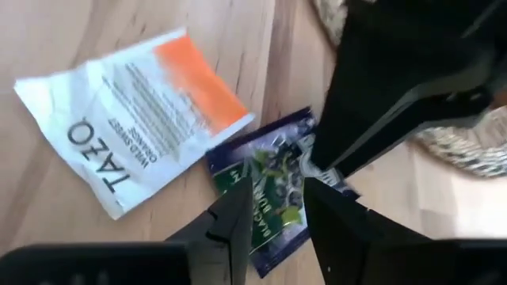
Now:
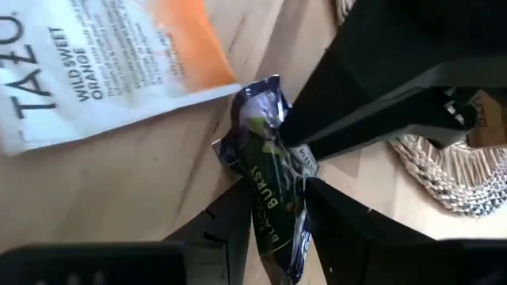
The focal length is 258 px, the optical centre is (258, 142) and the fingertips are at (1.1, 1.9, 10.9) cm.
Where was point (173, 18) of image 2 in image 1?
[187, 80]
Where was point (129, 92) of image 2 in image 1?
[173, 149]
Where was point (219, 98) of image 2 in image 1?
[237, 132]
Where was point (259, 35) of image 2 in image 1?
[258, 69]
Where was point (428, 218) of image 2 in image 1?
[457, 191]
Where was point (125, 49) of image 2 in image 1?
[161, 117]
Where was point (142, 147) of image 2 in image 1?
[186, 194]
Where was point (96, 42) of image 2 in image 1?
[139, 119]
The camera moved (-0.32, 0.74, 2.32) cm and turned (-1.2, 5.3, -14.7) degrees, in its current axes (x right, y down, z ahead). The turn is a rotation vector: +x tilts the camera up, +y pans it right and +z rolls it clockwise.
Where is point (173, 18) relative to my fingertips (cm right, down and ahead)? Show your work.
In image 1: (187, 80)
Lens distortion: small
Corrected for the turn = (187, 80) rotated by (1.2, -5.3, 14.7) degrees = (180, 53)
Parallax in y = 53 − 18 = 35 px
Pixels from centre = 53 − 142 = -89 px
Depth = (focal length × move down − pixels from centre × move ahead) / parallax = (258 × 0.74 − (-89) × 2.32) / 35 = (190.92 − (-206.48)) / 35 = 397.4 / 35 = 11.4 cm
Right of the camera = (x − centre x) × depth / focal length = (173 − 258) × 11.4 / 258 = -3.8 cm
Down from the camera = (y − centre y) × depth / focal length = (18 − 142) × 11.4 / 258 = -5.5 cm
Offset = (right, down, depth) − fingertips = (-3.8, -5.5, 11.4) − (1.1, 1.9, 10.9) = (-4.9, -7.4, 0.5) cm
Between the fingers? no
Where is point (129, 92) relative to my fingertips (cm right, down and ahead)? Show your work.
In image 1: (173, 149)
Lens distortion: small
Corrected for the turn = (173, 149) rotated by (1.2, -5.3, 14.7) degrees = (148, 118)
Parallax in y = 118 − 92 = 26 px
Pixels from centre = 118 − 142 = -24 px
Depth = (focal length × move down − pixels from centre × move ahead) / parallax = (258 × 0.74 − (-24) × 2.32) / 26 = (190.92 − (-55.68)) / 26 = 246.6 / 26 = 9.5 cm
Right of the camera = (x − centre x) × depth / focal length = (129 − 258) × 9.5 / 258 = -4.8 cm
Down from the camera = (y − centre y) × depth / focal length = (92 − 142) × 9.5 / 258 = -1.8 cm
Offset = (right, down, depth) − fingertips = (-4.8, -1.8, 9.5) − (1.1, 1.9, 10.9) = (-5.9, -3.7, -1.4) cm
Between the fingers? no
